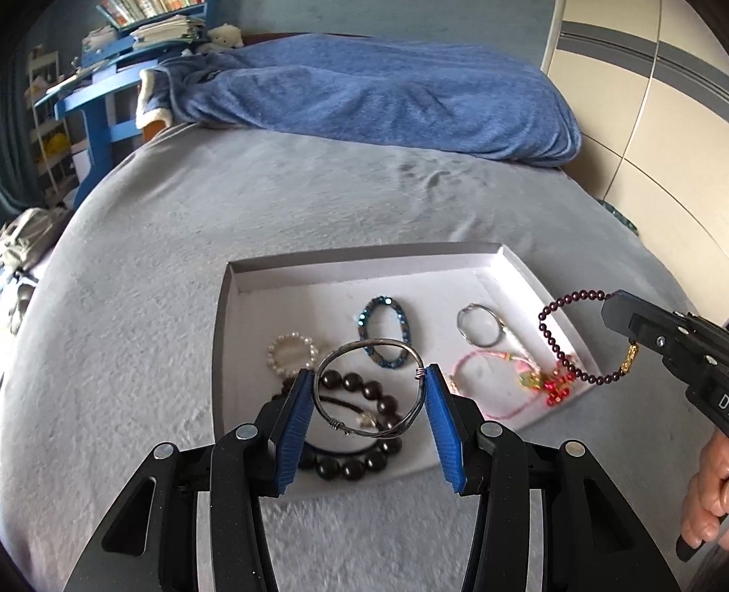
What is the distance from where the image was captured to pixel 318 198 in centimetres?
39.9

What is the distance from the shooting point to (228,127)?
25.29 inches

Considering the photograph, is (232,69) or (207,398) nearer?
(207,398)

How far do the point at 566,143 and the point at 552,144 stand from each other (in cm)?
6.9

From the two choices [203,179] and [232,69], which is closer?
[203,179]

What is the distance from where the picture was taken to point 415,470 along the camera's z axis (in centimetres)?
16.5

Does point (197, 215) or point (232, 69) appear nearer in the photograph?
point (197, 215)

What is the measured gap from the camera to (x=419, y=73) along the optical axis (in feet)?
2.346

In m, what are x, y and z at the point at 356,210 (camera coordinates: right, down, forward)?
(-0.011, -0.115, 0.384)

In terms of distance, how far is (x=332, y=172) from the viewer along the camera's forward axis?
1.551 ft

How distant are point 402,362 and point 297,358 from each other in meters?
0.080

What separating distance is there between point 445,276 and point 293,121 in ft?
2.080

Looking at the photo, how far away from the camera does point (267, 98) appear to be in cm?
62.8

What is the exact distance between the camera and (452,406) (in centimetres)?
8.9

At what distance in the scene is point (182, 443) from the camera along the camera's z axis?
153mm

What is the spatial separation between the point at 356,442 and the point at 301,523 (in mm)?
66

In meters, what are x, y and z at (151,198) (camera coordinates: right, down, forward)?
(-0.340, -0.158, 0.359)

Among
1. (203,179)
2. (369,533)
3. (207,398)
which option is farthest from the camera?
(203,179)

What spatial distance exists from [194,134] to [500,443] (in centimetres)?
82.5

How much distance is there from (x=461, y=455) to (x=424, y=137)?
822 mm

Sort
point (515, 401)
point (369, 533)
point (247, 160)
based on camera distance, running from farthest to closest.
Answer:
1. point (247, 160)
2. point (515, 401)
3. point (369, 533)

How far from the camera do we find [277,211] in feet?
1.190

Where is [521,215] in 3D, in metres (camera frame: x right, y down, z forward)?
(0.290, -0.151, 0.473)
